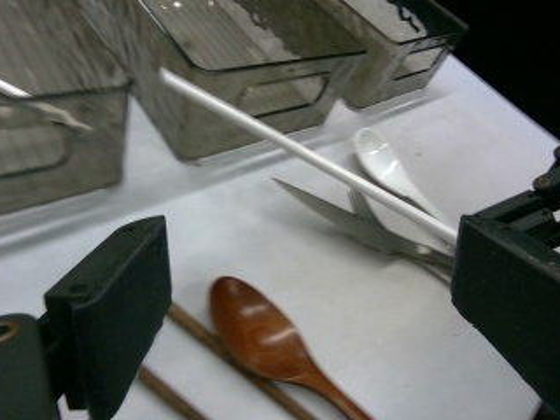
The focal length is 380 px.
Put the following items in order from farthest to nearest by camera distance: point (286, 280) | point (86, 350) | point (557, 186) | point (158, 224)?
point (286, 280) → point (557, 186) → point (158, 224) → point (86, 350)

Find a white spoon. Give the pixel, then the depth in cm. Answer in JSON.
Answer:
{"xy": [384, 165], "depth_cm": 33.3}

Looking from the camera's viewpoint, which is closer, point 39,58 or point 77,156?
point 77,156

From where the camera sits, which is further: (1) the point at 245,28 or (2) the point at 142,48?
(1) the point at 245,28

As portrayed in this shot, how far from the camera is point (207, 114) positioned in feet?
0.79

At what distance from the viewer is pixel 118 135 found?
0.21m

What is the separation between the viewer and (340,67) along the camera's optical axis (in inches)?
11.32

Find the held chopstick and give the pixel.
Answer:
(305, 158)

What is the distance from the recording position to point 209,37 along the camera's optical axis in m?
0.37

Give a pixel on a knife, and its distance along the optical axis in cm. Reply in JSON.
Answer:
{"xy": [331, 210], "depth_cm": 26.1}

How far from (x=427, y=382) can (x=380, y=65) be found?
0.853 ft

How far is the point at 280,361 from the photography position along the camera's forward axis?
19.1cm

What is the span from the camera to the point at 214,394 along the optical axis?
0.18m

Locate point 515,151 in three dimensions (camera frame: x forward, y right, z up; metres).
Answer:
(0.440, 0.275, 0.069)

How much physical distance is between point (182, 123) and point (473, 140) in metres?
0.33

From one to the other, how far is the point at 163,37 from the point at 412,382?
0.25 metres

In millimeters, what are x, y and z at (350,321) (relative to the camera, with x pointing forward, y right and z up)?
(235, 44, -69)

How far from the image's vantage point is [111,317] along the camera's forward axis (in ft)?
0.22

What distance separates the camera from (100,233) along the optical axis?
0.708 ft

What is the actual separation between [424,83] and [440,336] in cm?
31.0
